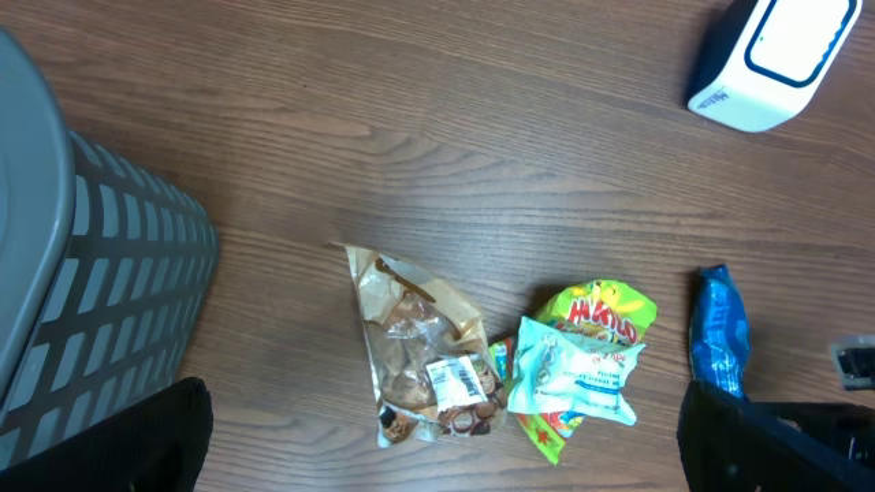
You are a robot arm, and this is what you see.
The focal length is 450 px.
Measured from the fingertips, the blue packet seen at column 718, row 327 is 0.428 m away.
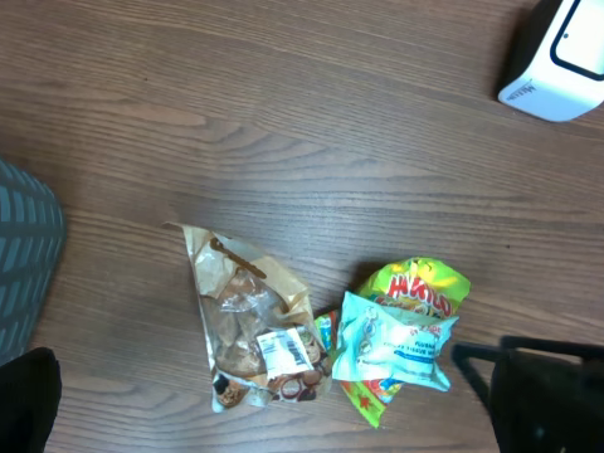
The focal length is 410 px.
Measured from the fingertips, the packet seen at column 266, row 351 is 0.310 m away.
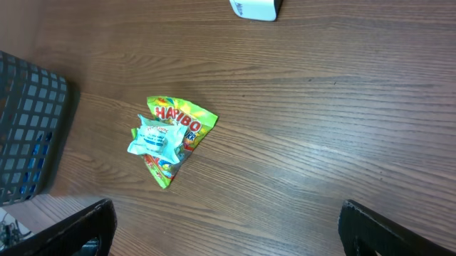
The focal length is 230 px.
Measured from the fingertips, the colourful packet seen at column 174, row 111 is 0.376 m away.
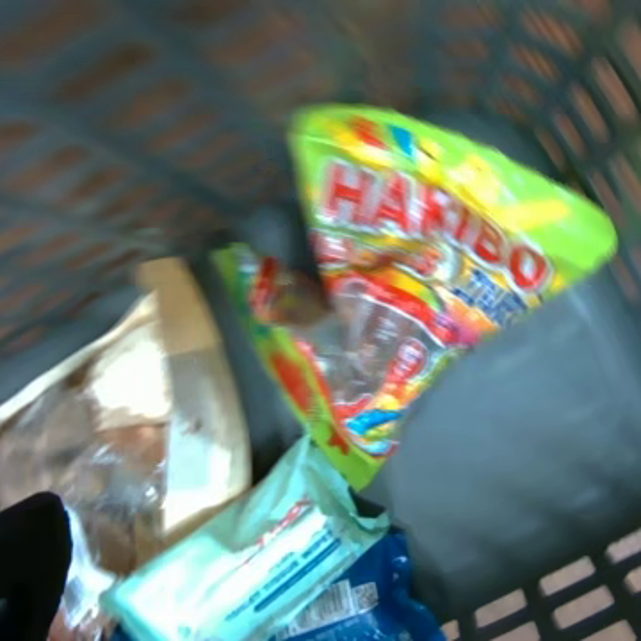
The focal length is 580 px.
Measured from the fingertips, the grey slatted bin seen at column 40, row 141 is 0.141 m away.
